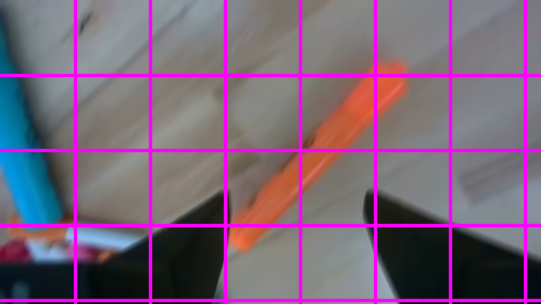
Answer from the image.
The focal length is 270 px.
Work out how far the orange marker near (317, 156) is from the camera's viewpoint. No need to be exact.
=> I'd estimate 0.13 m.
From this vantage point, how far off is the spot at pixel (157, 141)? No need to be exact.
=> Depth: 0.15 m.
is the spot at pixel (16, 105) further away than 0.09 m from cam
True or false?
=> True.
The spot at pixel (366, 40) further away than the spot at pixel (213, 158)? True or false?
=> False.
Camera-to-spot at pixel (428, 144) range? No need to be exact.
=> About 0.14 m.
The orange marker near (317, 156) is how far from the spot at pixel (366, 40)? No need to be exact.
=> 0.06 m or so.
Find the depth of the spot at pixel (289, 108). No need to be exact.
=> It's roughly 0.14 m from the lens.
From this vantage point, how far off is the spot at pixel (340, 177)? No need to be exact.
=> Depth: 0.15 m.
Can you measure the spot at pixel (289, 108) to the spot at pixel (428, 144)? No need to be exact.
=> Somewhere around 0.07 m.
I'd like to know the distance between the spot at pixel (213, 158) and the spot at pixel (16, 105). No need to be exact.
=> Estimated: 0.10 m.
